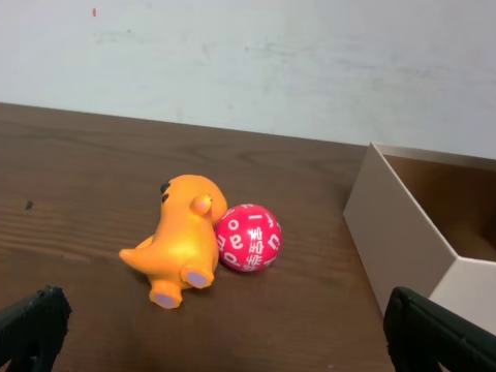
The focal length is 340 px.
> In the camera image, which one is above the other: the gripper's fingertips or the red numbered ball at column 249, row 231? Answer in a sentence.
In the camera image, the red numbered ball at column 249, row 231 is above the gripper's fingertips.
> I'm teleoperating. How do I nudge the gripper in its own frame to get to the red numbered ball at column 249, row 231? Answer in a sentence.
The gripper should go 2.5 cm right, 9.1 cm down and 17.4 cm forward.
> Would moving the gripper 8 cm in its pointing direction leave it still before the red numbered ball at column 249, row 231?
yep
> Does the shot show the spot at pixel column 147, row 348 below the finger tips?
Yep.
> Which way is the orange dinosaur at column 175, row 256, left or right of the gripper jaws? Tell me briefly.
My answer: left.
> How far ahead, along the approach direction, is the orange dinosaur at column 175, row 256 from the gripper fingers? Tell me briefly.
13.4 cm ahead.
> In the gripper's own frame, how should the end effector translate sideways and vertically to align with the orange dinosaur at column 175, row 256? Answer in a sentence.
The sideways and vertical offset from the gripper's axis to the orange dinosaur at column 175, row 256 is 3.4 cm left and 8.6 cm down.
